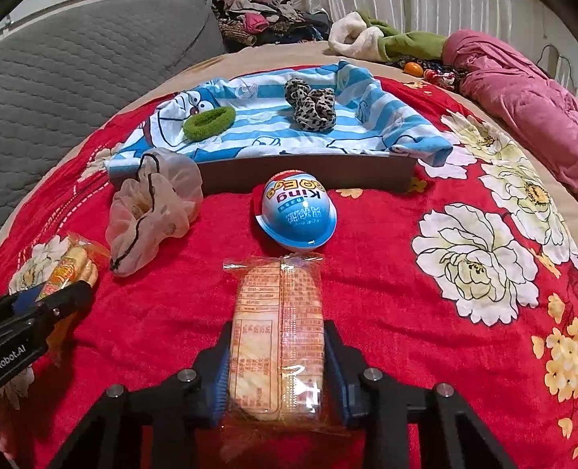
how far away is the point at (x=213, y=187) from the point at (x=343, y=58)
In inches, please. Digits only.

34.7

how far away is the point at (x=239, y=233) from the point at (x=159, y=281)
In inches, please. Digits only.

2.6

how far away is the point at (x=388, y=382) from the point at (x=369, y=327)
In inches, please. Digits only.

2.1

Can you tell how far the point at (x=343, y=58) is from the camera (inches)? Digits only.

29.8

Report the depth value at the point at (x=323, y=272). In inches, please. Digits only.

5.7

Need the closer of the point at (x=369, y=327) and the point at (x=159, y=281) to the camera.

point at (x=369, y=327)

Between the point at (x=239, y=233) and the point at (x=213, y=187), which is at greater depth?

point at (x=213, y=187)

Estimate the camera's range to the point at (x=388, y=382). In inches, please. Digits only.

2.6

